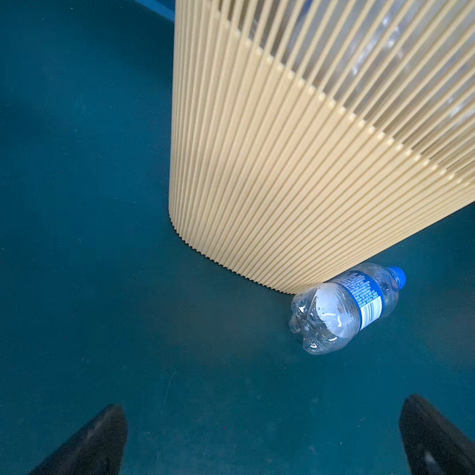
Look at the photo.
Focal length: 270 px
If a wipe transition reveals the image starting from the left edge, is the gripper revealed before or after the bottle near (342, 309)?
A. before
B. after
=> A
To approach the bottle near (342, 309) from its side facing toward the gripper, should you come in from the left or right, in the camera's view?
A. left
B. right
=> A
